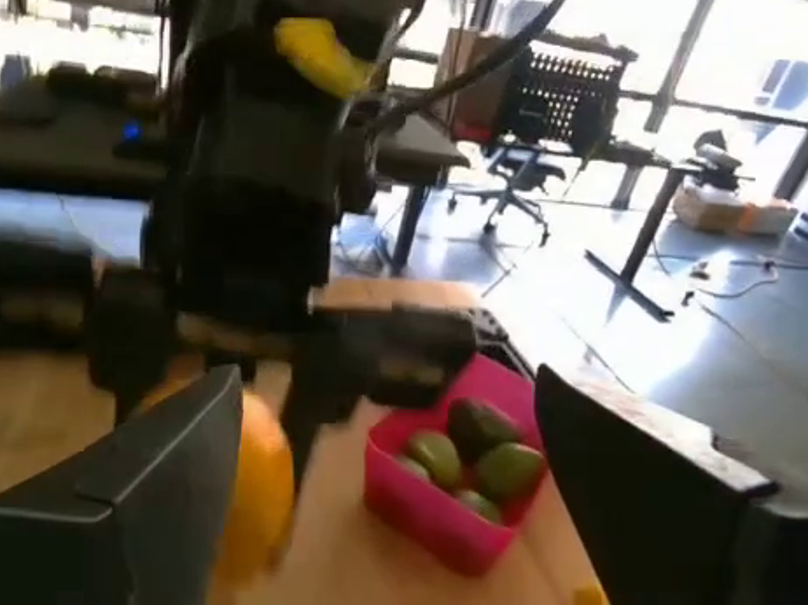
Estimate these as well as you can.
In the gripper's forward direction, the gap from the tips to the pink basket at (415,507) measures 9.3in.
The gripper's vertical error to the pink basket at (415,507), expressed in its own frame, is 9.4in down.
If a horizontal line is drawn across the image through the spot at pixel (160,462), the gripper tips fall above it.
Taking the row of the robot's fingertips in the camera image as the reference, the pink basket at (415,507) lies below it.
